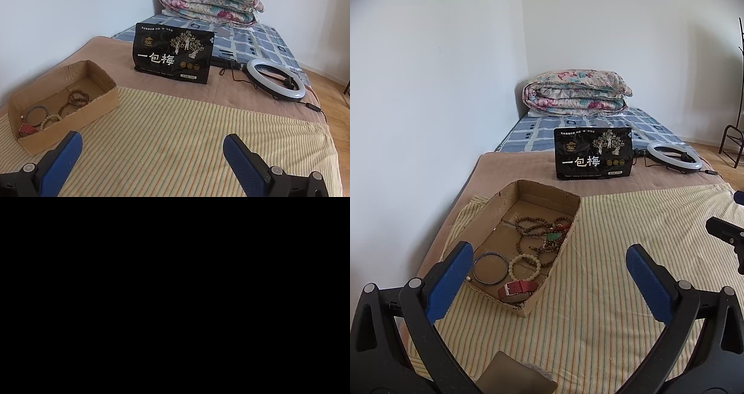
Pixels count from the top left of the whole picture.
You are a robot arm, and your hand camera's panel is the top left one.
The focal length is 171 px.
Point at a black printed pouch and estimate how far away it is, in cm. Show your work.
Position in the image: (173, 54)
Endpoints: (132, 47), (211, 58)
Size in pixels = √((211 - 132)² + (58 - 47)²) = 80 px
Real size ≈ 23.6 cm
Distance = focal length · real size / size in pixels = 171 · 23.6 / 80 = 50.4 cm
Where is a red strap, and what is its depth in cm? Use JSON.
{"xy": [26, 129], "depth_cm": 25.7}
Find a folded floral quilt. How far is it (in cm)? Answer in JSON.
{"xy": [210, 1], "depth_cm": 101.7}
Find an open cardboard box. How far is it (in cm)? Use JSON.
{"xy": [100, 109], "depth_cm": 35.9}
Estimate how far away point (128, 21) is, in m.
0.96
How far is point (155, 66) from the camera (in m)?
0.51
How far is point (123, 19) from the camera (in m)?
0.91
